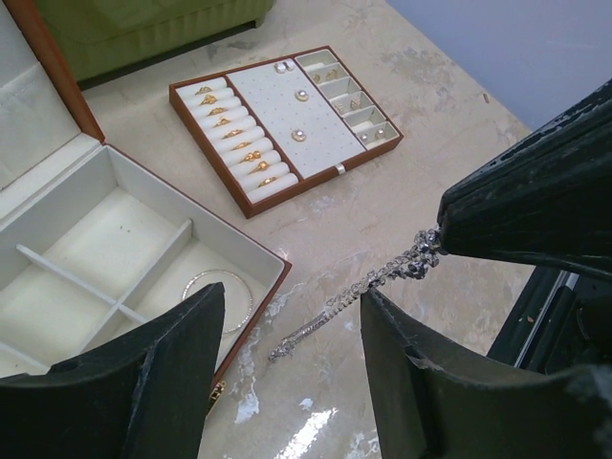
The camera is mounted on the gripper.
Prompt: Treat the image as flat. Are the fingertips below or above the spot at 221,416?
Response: above

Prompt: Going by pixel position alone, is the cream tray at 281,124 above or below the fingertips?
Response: above

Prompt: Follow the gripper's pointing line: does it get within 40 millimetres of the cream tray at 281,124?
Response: no

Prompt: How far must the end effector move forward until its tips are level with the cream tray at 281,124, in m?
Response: 0.263 metres

